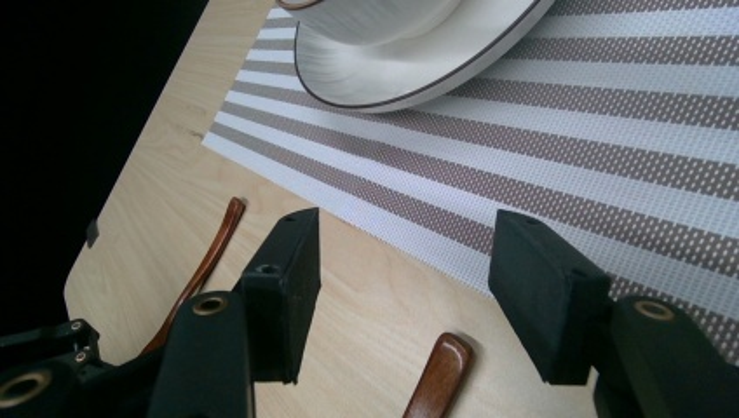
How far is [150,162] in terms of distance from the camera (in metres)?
0.444

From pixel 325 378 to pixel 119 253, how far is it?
1.110 feet

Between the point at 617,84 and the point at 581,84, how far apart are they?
0.043ft

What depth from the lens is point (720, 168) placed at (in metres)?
0.118

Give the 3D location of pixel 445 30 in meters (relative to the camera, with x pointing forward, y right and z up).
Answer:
(0.201, 0.041, 0.095)

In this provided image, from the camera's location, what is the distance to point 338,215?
21.8 centimetres

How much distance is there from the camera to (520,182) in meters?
0.158

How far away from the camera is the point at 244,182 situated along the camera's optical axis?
0.296 m

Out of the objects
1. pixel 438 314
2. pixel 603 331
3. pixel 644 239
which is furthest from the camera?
pixel 438 314

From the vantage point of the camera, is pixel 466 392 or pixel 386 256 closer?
pixel 466 392

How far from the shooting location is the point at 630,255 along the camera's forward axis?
0.412 ft

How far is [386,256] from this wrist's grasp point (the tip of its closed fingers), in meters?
0.078

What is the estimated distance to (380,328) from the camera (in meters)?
0.177

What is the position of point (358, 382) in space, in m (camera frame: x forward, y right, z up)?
(0.175, -0.005, -0.081)

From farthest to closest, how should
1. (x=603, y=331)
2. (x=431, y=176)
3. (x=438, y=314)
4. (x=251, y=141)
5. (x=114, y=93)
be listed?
(x=114, y=93) > (x=251, y=141) > (x=431, y=176) > (x=438, y=314) > (x=603, y=331)

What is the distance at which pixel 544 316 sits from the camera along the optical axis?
7.6 centimetres

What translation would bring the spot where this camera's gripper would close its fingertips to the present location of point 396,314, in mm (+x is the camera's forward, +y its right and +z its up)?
(62, 4, -42)

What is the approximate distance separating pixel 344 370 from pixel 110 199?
466mm

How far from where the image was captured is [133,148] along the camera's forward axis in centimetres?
50.6

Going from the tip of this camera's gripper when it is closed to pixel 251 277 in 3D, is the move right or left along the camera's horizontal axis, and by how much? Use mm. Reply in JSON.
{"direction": "left", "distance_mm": 30}

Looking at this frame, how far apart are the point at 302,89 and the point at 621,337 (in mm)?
267

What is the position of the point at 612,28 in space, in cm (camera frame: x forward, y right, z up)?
(15.4, 10.0, 7.4)

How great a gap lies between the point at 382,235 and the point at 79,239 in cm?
55.6

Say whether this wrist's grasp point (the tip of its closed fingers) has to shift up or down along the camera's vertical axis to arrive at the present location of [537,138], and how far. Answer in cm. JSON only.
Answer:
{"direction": "up", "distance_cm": 3.6}

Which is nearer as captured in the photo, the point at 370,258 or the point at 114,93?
the point at 370,258

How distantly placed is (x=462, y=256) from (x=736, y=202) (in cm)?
8.9

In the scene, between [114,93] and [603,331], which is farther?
[114,93]
